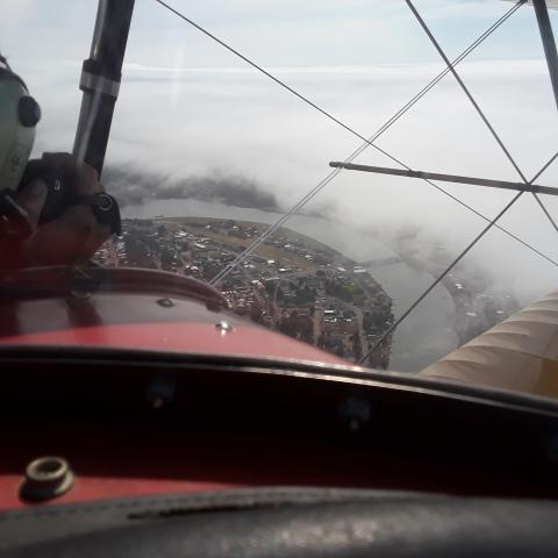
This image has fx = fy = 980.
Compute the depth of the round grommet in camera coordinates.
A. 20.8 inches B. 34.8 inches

A

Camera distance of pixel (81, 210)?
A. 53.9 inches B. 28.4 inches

B

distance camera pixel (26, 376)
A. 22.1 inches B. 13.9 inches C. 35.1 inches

A

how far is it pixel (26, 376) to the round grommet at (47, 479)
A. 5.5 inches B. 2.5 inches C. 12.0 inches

B

